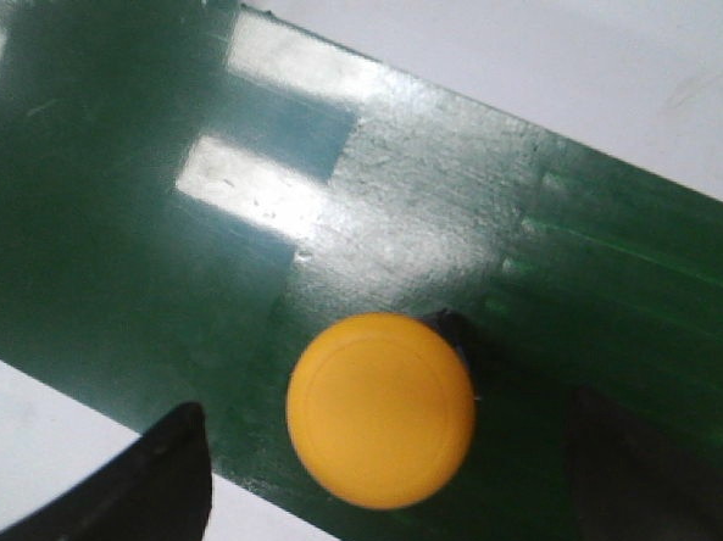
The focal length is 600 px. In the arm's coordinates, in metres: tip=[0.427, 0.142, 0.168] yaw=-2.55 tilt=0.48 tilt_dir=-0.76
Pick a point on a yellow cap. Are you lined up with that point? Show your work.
Yellow cap: at (381, 408)
Where the gripper would land: (395, 442)
Error right in the picture ≈ -0.002 m
Error up in the picture ≈ 0.008 m
Picture right, in the arm's axes = (cos(yaw), sin(yaw)) = (cos(-2.55), sin(-2.55)) = (-0.830, -0.558)
Picture up, in the arm's axes = (-sin(yaw), cos(yaw)) = (0.558, -0.830)
Move = error right * picture right + error up * picture up = -0.002 * (-0.830, -0.558) + 0.008 * (0.558, -0.830) = (0.006, -0.006) m
New position = tip + move = (0.427, 0.142) + (0.006, -0.006) = (0.433, 0.136) m
Length of the move = sqrt(0.006^2 + (-0.006)^2) = 0.008 m
Lined up (within 0.02 m)? 0.008 < 0.02, so yes
